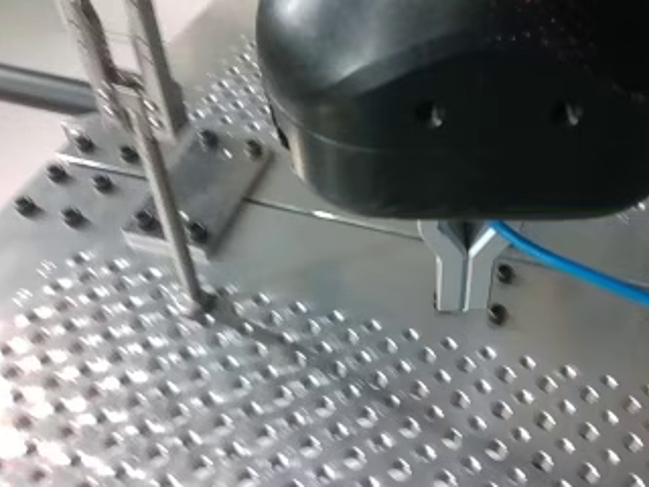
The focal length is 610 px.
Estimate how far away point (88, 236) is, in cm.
34.5
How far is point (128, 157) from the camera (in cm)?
39.0
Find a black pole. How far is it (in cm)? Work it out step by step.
Location: (23, 86)
Endpoints: (33, 107), (40, 73)
Span in pixels = √((40 − 33)² + (107 − 73)²) = 35 px
True span ≈ 2.7 cm
Depth = focal length × true span / span in pixels = 610 × 2.7 / 35 = 47.1 cm
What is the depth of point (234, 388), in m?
0.288
